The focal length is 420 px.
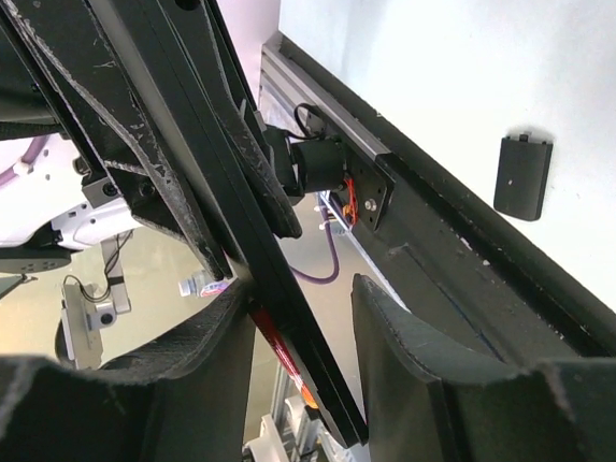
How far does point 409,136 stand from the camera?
16.21 inches

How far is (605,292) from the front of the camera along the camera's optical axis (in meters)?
0.264

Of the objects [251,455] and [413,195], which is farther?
[251,455]

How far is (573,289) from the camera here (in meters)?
0.288

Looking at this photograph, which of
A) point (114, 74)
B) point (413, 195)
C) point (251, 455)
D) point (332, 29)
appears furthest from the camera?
point (251, 455)

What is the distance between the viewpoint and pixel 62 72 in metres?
0.118

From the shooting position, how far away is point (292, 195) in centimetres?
48.0

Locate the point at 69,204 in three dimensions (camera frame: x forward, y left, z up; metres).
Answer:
(0.374, 0.214, 0.024)

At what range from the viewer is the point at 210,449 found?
7.5cm

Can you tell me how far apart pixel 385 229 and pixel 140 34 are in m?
0.405

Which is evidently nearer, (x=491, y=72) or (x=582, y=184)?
(x=582, y=184)

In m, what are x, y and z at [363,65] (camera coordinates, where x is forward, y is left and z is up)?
(0.459, -0.061, 0.182)

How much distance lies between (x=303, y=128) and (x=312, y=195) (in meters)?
0.107

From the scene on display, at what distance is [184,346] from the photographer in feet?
0.270

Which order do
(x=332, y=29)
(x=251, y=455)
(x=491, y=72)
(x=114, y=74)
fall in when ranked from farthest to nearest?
1. (x=251, y=455)
2. (x=332, y=29)
3. (x=491, y=72)
4. (x=114, y=74)

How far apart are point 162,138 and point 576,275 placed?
0.283m

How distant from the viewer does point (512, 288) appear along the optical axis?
0.328 m

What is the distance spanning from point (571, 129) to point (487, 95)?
0.241 ft

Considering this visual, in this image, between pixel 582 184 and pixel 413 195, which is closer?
pixel 582 184

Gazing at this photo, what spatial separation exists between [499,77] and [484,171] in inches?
2.80

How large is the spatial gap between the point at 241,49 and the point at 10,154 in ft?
1.536

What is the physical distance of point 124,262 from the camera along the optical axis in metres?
0.858

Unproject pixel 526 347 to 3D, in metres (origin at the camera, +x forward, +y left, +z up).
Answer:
(0.323, -0.169, -0.091)
